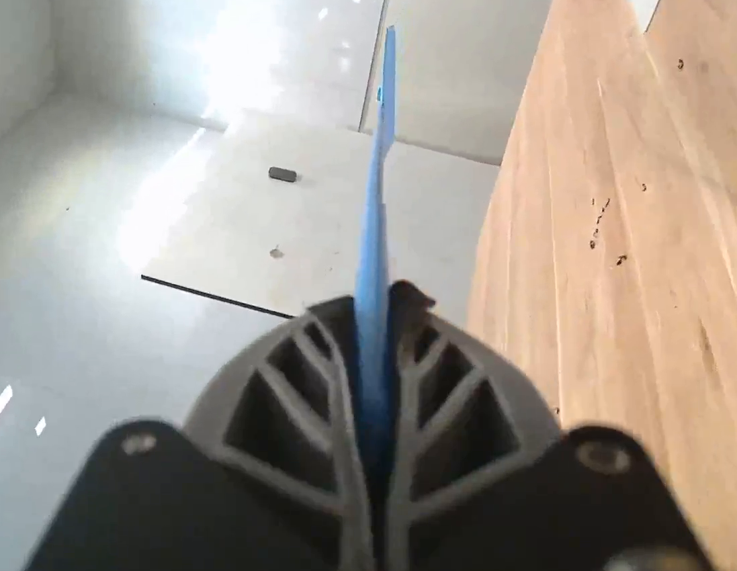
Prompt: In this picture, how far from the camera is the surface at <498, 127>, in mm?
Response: 3406

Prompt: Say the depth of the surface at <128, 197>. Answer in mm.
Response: 3241

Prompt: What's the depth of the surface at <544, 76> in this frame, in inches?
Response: 40.2

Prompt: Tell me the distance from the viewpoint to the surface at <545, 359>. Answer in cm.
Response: 69.4

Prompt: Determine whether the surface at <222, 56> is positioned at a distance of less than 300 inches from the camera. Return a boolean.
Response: True

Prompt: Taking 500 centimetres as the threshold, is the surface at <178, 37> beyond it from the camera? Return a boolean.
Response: False

